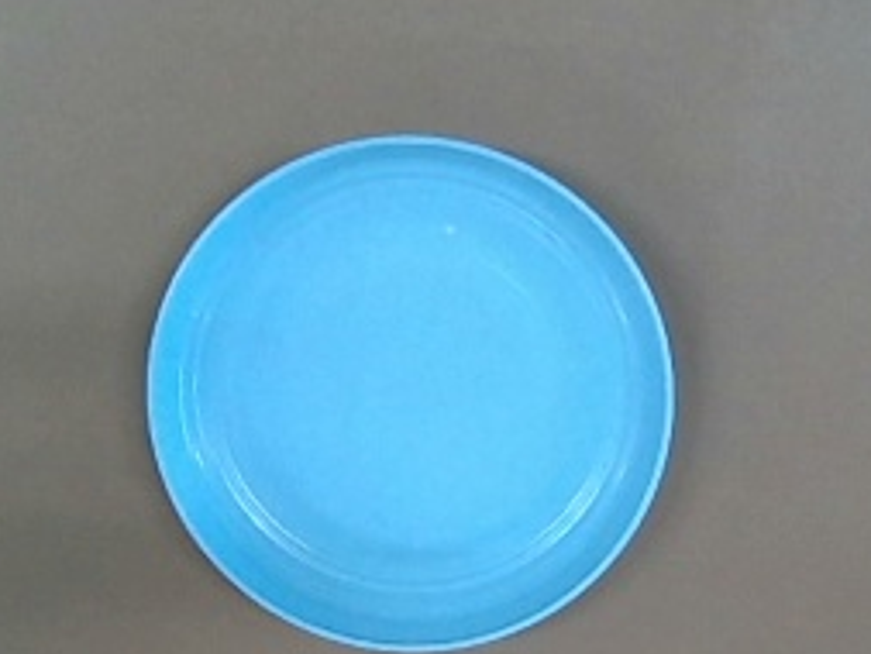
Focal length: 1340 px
the blue plate breadth = 19.7 cm
